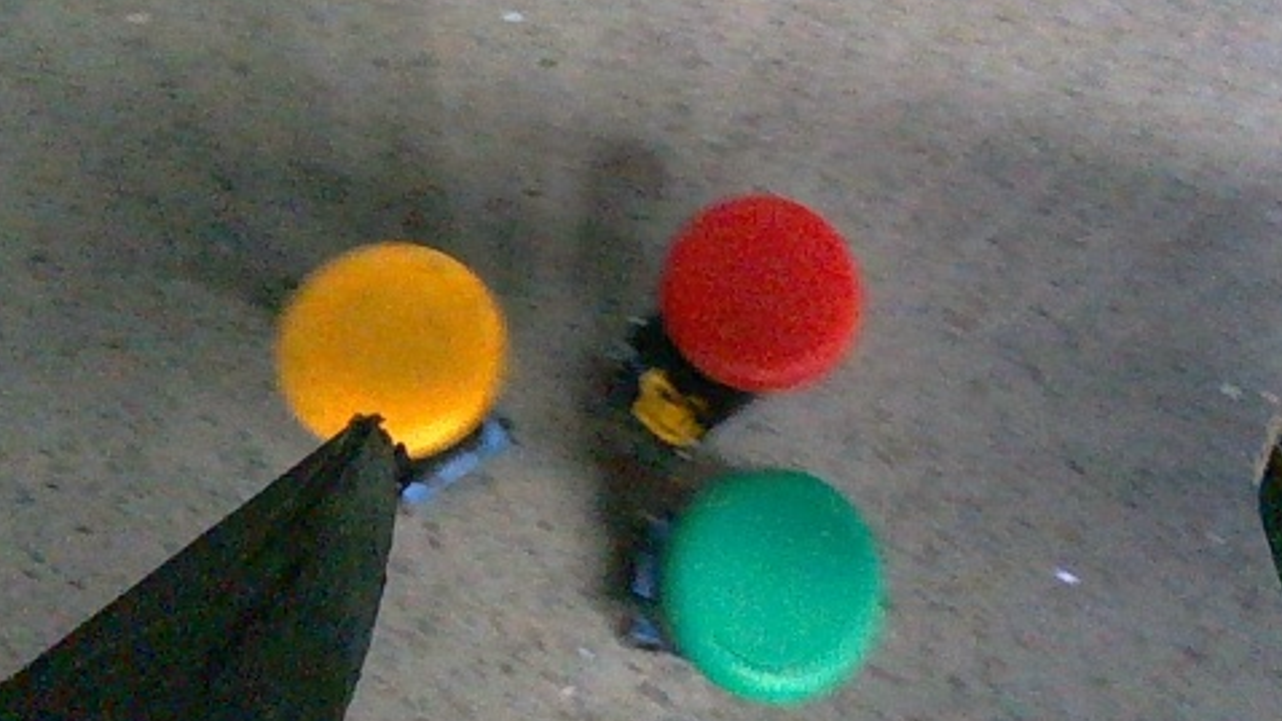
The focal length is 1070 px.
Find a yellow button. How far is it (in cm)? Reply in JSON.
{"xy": [392, 333], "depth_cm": 17.8}
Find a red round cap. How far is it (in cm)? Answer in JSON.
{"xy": [763, 285], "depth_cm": 18.9}
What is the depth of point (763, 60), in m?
0.298
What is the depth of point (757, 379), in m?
0.185
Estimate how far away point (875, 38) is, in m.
0.309
